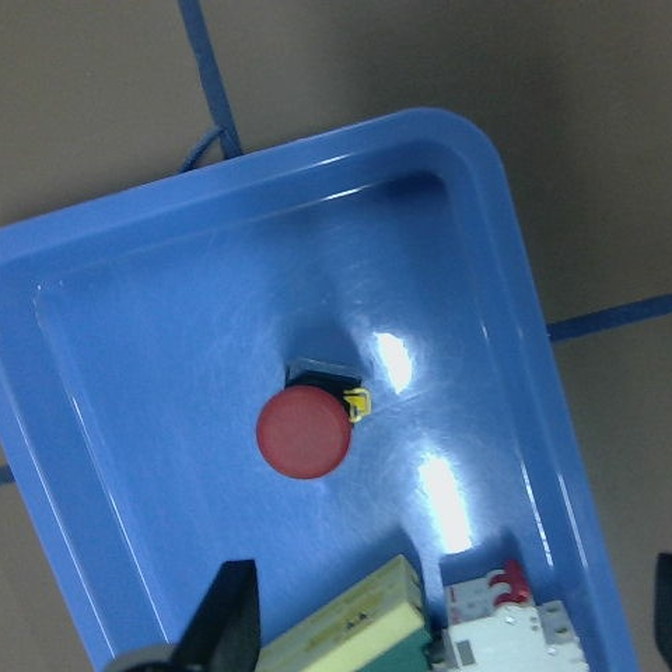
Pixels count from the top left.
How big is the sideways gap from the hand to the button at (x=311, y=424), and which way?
4.8cm to the left

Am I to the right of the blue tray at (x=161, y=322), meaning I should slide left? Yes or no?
yes

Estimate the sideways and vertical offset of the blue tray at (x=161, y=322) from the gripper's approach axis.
13.2cm to the left, 4.7cm up

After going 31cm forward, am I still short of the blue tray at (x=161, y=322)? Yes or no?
no

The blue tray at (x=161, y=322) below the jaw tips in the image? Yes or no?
no

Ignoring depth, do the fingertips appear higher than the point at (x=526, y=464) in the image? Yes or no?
no

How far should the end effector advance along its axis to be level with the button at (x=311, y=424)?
about 9.5cm

